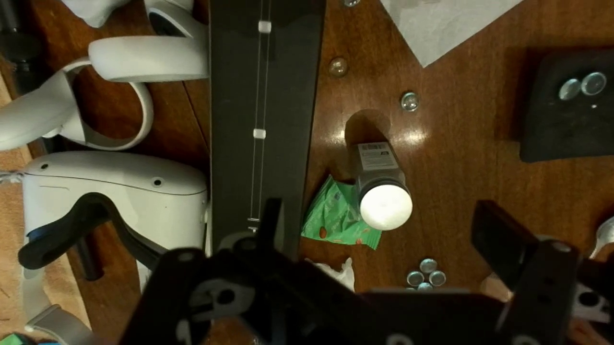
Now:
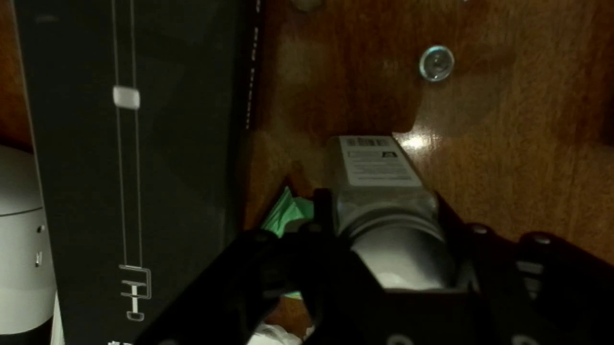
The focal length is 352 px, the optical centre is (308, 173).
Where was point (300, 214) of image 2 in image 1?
[338, 189]
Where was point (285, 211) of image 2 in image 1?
[329, 188]
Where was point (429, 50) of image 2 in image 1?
[406, 94]
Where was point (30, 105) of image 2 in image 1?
[212, 139]
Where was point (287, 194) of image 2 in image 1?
[330, 178]
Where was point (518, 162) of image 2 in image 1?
[463, 153]
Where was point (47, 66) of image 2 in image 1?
[223, 121]
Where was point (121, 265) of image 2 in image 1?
[248, 218]
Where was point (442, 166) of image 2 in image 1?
[419, 158]
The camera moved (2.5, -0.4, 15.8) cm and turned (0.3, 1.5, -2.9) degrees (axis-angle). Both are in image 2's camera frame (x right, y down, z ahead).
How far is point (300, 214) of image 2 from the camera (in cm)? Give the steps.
Match in image 1: (338, 189)
Lens distortion: small
With the camera's turn undone = (338, 189) rotated by (-0.3, -1.5, 2.9) degrees = (328, 192)
Shift in x = 328 - 300 = 28 px
Pixels from centre = 328 - 308 = 20 px
Depth = (focal length × move right - pixels from centre × move ahead) / shift = (352 × 2.5 - 20 × 15.8) / 28 = (880 - 316) / 28 = 564 / 28 = 20.1 cm
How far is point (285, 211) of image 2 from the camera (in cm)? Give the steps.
Match in image 1: (329, 188)
Lens distortion: small
With the camera's turn undone = (329, 188) rotated by (-0.3, -1.5, 2.9) degrees = (319, 191)
Shift in x = 319 - 285 = 34 px
Pixels from centre = 319 - 308 = 11 px
Depth = (focal length × move right - pixels from centre × move ahead) / shift = (352 × 2.5 - 11 × 15.8) / 34 = (880 - 173.8) / 34 = 706.2 / 34 = 20.8 cm
